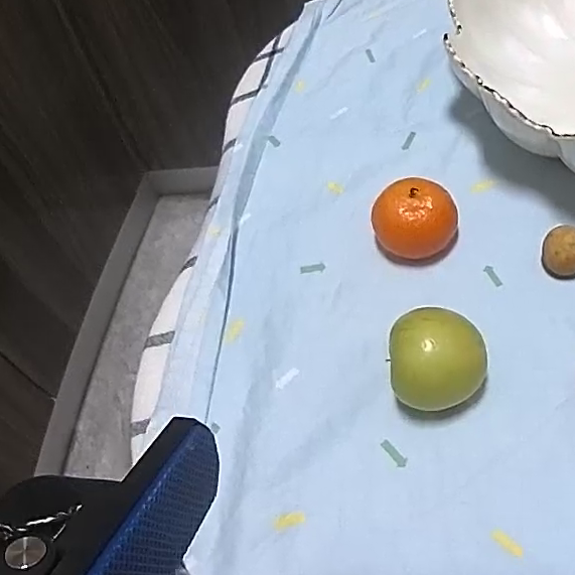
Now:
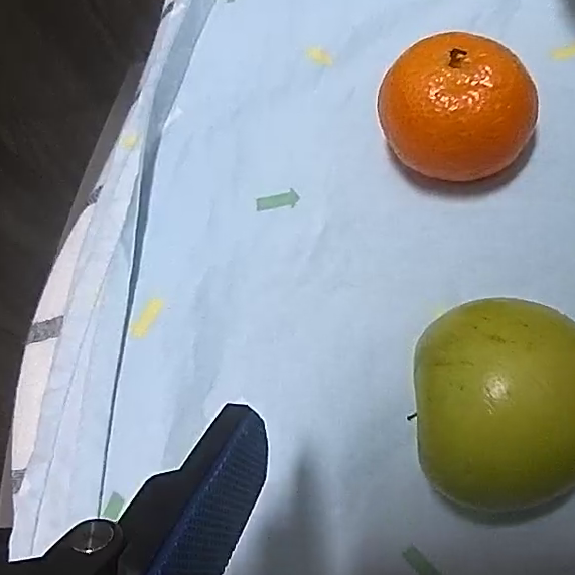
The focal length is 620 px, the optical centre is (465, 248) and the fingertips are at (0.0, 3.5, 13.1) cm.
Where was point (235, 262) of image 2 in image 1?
[288, 303]
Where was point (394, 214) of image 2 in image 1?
[379, 280]
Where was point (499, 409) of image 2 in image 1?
[430, 353]
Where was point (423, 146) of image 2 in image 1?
[395, 239]
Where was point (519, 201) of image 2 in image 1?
[446, 270]
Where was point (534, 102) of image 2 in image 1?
[456, 216]
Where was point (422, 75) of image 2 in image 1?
[395, 201]
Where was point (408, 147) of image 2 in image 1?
[386, 239]
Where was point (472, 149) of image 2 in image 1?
[421, 241]
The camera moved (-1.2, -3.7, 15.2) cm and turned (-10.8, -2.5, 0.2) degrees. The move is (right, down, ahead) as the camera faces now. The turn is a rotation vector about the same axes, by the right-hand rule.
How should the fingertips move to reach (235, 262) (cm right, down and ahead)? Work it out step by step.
In image 1: (288, 303)
Lens distortion: small
Corrected for the turn = (288, 303) rotated by (10.8, 2.5, -0.2) degrees = (317, 186)
Disparity in x = 317 - 235 = 82 px
Pixels from centre = 317 - 465 = -148 px
Depth = (focal length * move right - pixels from centre * move ahead) / disparity = (620 * (-1.2) - (-148) * 15.2) / 82 = (-744 - (-2249.6)) / 82 = 1505.6 / 82 = 18.4 cm
Right of the camera ≈ -7.2 cm
Down from the camera ≈ 0.4 cm
From the fingertips = (right, down, depth) - fingertips = (-7.2, 0.4, 18.4) - (0.0, 3.5, 13.1) = (-7.2, -3.1, 5.3) cm
If I closed now, would that point be between the fingertips? no
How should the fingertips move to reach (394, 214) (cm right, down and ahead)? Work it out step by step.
In image 1: (379, 280)
Lens distortion: small
Corrected for the turn = (379, 280) rotated by (10.8, 2.5, -0.2) degrees = (406, 163)
Disparity in y = 163 - 214 = -51 px
Pixels from centre = 163 - 248 = -85 px
Depth = (focal length * move down - pixels from centre * move ahead) / disparity = (620 * (-3.7) - (-85) * 15.2) / (-51) = (-2294 - (-1292)) / (-51) = -1002 / (-51) = 19.6 cm
Right of the camera = (x - centre x) * depth / focal length = (394 - 465) * 19.6 / 620 = -2.2 cm
Down from the camera = (y - centre y) * depth / focal length = (214 - 248) * 19.6 / 620 = -1.1 cm
From the fingertips = (right, down, depth) - fingertips = (-2.2, -1.1, 19.6) - (0.0, 3.5, 13.1) = (-2.2, -4.6, 6.5) cm
If I closed now, would that point be between the fingertips? no
